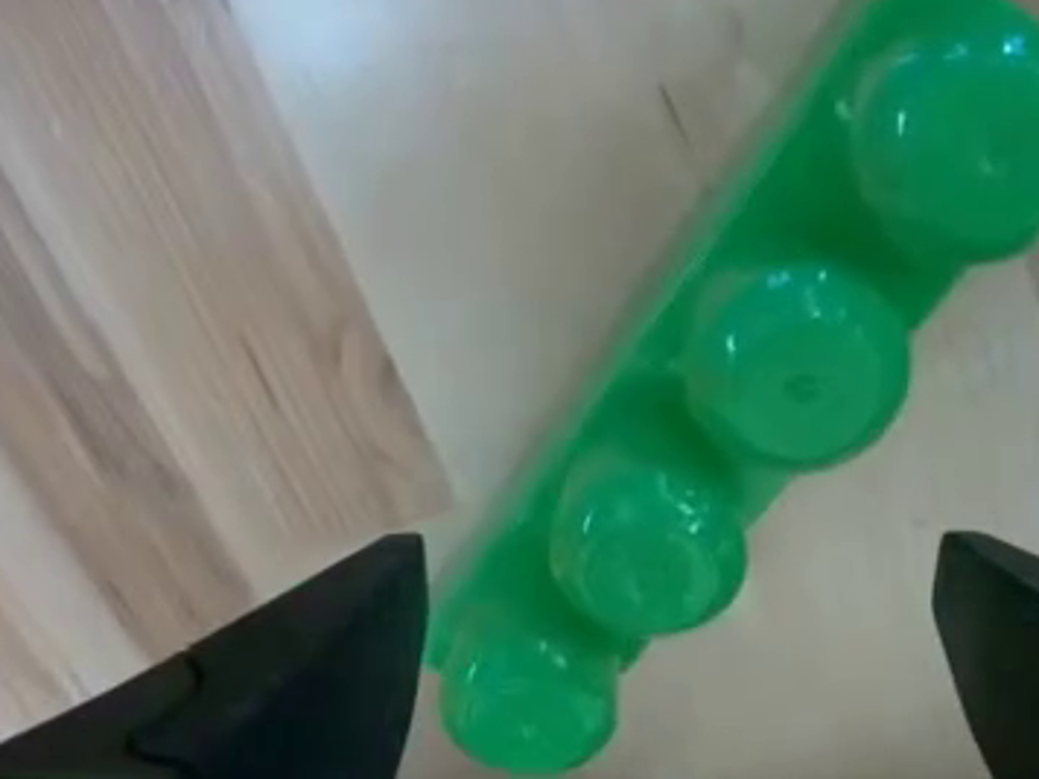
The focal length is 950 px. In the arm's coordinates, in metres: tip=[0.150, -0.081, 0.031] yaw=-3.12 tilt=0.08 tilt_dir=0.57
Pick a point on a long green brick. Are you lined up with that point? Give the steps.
Long green brick: pixel (766, 389)
Going straight down, the gripper lands at: (696, 520)
Gap right in the image ≈ 0.007 m
Gap up in the image ≈ 0.019 m
Image right, in the arm's axes = (cos(yaw), sin(yaw)) = (cos(-3.12), sin(-3.12)) = (-1.000, -0.022)
Image up, in the arm's axes = (-sin(yaw), cos(yaw)) = (0.022, -1.000)
Move = gap right × image right + gap up × image up = 0.007 × (-1.000, -0.022) + 0.019 × (0.022, -1.000) = (-0.007, -0.019) m
Goal = tip + move = (0.150, -0.081) + (-0.007, -0.019) = (0.143, -0.100) m
Distance to move = √((-0.007)² + (-0.019)²) = 0.02025 m
Lined up (within 0.02 m)? 0.02025 ≥ 0.02, so no
